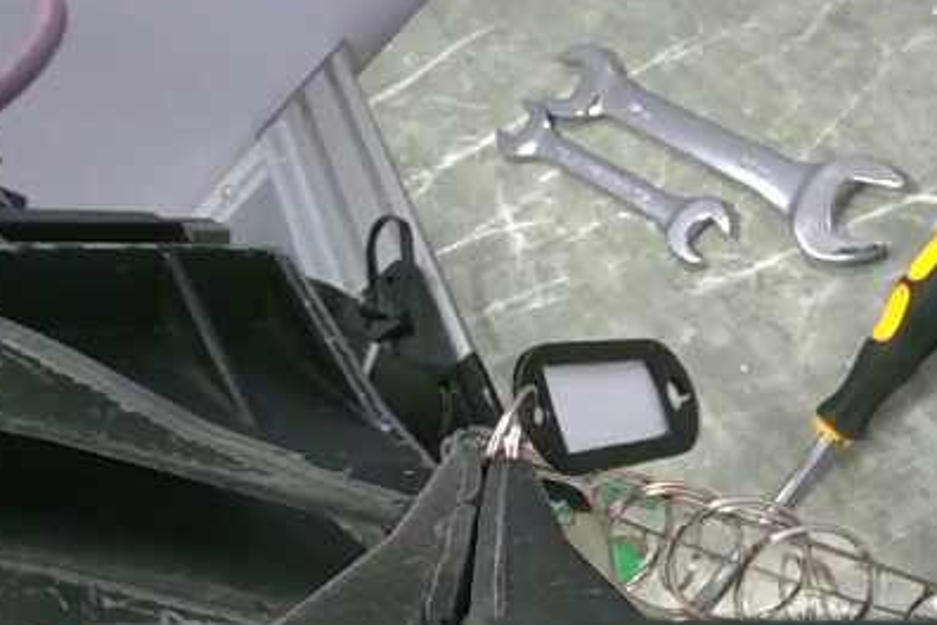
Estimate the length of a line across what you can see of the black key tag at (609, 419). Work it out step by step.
Physical size: about 2.1 cm
Endpoints: (597, 341), (617, 467)
Apparent size = sqrt((617 - 597)^2 + (467 - 341)^2) = 128 px
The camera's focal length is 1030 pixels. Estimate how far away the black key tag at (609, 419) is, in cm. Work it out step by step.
Depth = focal length * physical size / apparent size = 1030 * 2.1 / 128 = 16.9 cm
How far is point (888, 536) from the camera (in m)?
0.39
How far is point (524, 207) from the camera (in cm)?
56.0
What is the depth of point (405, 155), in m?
0.64
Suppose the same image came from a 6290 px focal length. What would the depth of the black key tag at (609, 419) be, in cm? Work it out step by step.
Depth = focal length * physical size / apparent size = 6290 * 2.1 / 128 = 103.2 cm
